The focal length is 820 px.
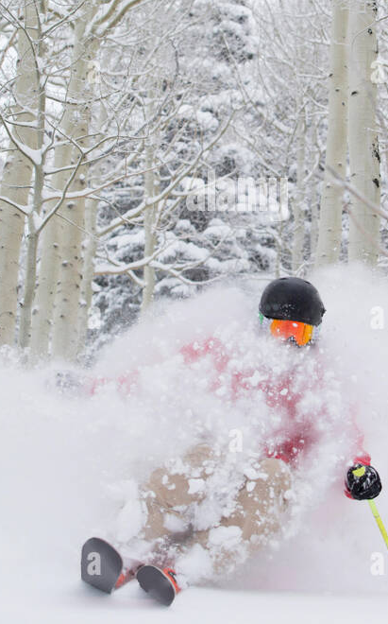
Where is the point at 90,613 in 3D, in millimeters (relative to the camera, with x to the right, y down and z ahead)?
(-298, 868, 2490)

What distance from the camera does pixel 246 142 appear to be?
55.6 ft

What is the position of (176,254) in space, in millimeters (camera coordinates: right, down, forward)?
(-377, -1239, 17629)

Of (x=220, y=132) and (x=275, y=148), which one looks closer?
(x=220, y=132)

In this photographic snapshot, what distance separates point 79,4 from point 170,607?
4.38 metres

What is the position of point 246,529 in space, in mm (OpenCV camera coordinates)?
(193, 773, 3007)

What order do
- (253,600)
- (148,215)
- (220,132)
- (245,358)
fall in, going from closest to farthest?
1. (253,600)
2. (245,358)
3. (220,132)
4. (148,215)

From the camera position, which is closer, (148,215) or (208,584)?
(208,584)

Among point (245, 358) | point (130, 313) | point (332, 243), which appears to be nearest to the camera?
point (245, 358)

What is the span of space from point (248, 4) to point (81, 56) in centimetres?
1262

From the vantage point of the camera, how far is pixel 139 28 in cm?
965

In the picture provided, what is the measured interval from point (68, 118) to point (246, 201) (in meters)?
11.4

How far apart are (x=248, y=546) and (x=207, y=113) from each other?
14.9 metres

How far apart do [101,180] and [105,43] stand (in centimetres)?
268

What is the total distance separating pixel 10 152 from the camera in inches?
255

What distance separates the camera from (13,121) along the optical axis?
564cm

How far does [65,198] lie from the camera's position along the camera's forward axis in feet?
20.8

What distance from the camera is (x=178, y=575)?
2.94 meters

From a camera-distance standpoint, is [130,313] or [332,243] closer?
[332,243]

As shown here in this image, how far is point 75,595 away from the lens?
2.73 metres

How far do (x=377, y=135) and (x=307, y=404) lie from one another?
3554mm

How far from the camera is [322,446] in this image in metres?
3.33

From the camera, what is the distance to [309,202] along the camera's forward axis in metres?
17.7
